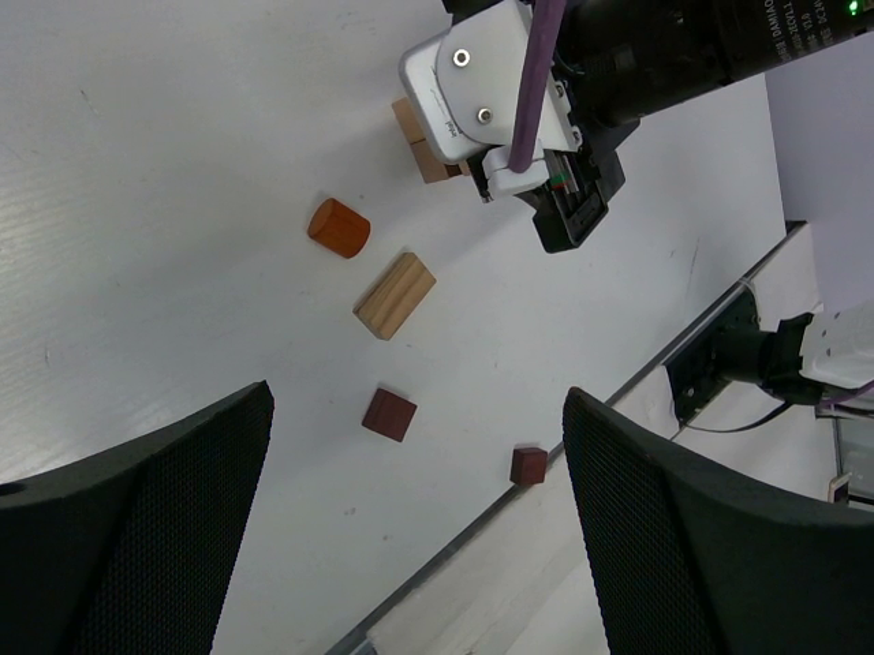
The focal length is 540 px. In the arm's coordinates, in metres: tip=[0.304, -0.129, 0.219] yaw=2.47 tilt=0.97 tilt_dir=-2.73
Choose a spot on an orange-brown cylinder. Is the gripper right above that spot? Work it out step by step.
Orange-brown cylinder: pixel (339, 227)
Going straight down, the gripper lands at: (230, 339)
Gap right in the picture ≈ 0.060 m
Gap up in the picture ≈ 0.071 m
Picture right, in the arm's axes = (cos(yaw), sin(yaw)) = (cos(2.47), sin(2.47)) = (-0.783, 0.622)
Picture up, in the arm's axes = (-sin(yaw), cos(yaw)) = (-0.622, -0.783)
Move = gap right × picture right + gap up × picture up = 0.060 × (-0.783, 0.622) + 0.071 × (-0.622, -0.783) = (-0.091, -0.018) m
Target = tip + move = (0.304, -0.129) + (-0.091, -0.018) = (0.213, -0.147) m
Distance to move = √((-0.091)² + (-0.018)²) = 0.093 m
Lined up (within 0.02 m)? 0.093 ≥ 0.02, so no
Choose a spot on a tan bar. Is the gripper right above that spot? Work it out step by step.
Tan bar: pixel (395, 295)
Going straight down, the gripper lands at: (230, 339)
Gap right in the picture ≈ 0.108 m
Gap up in the picture ≈ 0.028 m
Picture right, in the arm's axes = (cos(yaw), sin(yaw)) = (cos(2.47), sin(2.47)) = (-0.783, 0.622)
Picture up, in the arm's axes = (-sin(yaw), cos(yaw)) = (-0.622, -0.783)
Move = gap right × picture right + gap up × picture up = 0.108 × (-0.783, 0.622) + 0.028 × (-0.622, -0.783) = (-0.102, 0.045) m
Target = tip + move = (0.304, -0.129) + (-0.102, 0.045) = (0.202, -0.084) m
Distance to move = √((-0.102)² + 0.045²) = 0.111 m
Lined up (within 0.02 m)? 0.111 ≥ 0.02, so no
